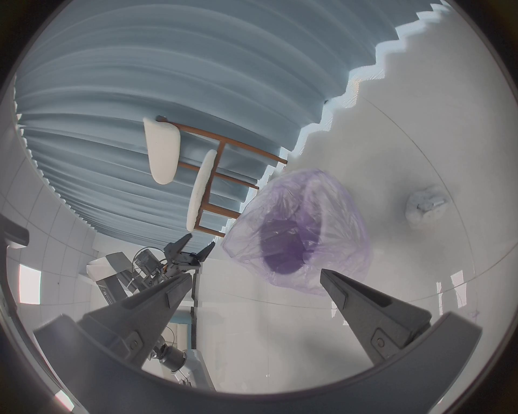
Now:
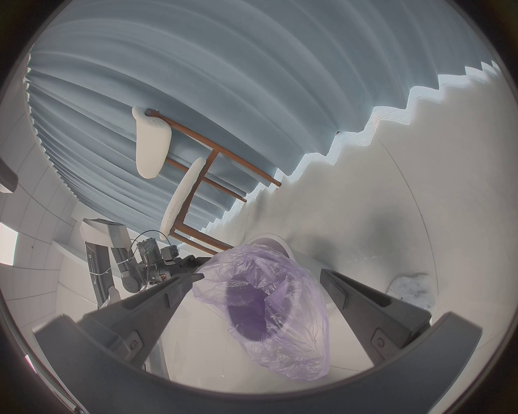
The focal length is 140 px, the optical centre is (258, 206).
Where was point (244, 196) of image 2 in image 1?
[256, 184]
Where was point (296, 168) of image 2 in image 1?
[297, 142]
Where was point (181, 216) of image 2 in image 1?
[205, 199]
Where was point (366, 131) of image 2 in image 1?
[349, 92]
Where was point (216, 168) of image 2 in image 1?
[226, 161]
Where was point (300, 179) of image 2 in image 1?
[303, 152]
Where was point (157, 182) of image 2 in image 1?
[173, 188]
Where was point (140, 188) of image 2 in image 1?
[158, 199]
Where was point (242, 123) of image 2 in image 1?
[241, 113]
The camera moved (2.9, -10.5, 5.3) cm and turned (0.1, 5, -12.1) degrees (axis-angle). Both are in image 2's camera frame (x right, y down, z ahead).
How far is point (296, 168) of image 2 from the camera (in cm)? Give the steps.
In image 1: (297, 142)
Lens distortion: too large to triangulate
Estimated depth ≈ 68.0 cm
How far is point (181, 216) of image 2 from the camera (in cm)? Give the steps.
In image 1: (205, 199)
Lens distortion: too large to triangulate
Estimated depth ≈ 43.5 cm
